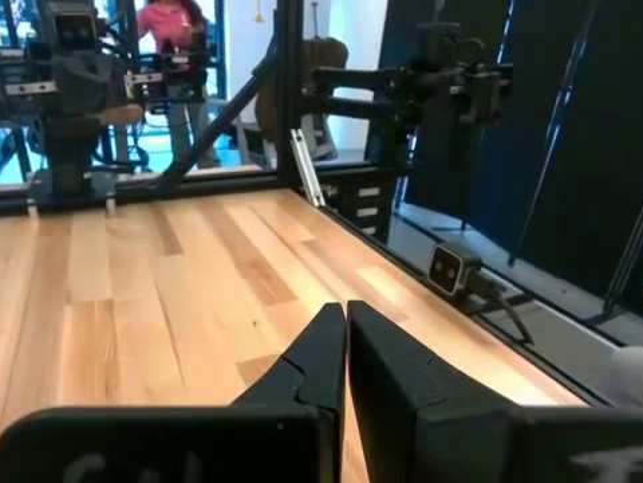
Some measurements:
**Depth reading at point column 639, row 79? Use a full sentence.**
The distance from the camera to point column 639, row 79 is 1941 mm.

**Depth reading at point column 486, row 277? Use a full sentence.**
The distance from the camera to point column 486, row 277 is 440 mm.

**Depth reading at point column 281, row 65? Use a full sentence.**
The distance from the camera to point column 281, row 65 is 723 mm.

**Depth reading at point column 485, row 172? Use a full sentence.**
The distance from the camera to point column 485, row 172 is 2811 mm.

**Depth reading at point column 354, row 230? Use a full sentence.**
The distance from the camera to point column 354, row 230 is 635 mm.

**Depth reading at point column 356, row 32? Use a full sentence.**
The distance from the camera to point column 356, row 32 is 3986 mm.

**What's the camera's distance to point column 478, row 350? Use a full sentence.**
Looking through the camera, point column 478, row 350 is about 390 mm away.

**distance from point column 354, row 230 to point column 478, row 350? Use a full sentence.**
The vector from point column 354, row 230 to point column 478, row 350 has a length of 285 mm.

